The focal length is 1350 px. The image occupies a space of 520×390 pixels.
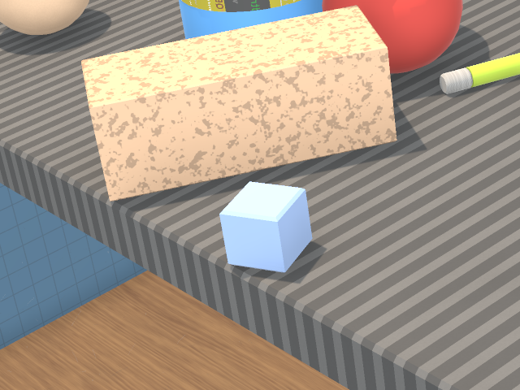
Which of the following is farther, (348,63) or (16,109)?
(16,109)

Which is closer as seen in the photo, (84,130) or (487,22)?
(84,130)

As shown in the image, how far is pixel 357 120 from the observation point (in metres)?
0.616

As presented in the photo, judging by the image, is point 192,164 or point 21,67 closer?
point 192,164

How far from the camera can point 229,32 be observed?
2.103 feet

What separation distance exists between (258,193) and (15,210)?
120.5cm

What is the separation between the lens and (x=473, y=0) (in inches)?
29.92

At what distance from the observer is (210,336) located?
1723mm

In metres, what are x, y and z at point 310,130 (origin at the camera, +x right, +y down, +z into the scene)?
(0.023, -0.029, 0.614)

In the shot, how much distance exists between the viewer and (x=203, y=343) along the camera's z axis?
1.712m

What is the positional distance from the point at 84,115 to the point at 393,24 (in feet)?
0.547

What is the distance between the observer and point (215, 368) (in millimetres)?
1662

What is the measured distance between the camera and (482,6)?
75.1 centimetres

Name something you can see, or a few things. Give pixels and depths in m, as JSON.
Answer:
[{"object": "block", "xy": [266, 227], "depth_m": 0.532}]

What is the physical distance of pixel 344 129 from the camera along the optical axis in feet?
2.025

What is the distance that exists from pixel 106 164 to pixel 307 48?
0.105 meters

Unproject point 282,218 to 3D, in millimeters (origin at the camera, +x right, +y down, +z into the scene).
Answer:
(9, 9, 531)

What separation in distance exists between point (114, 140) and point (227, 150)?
0.168ft
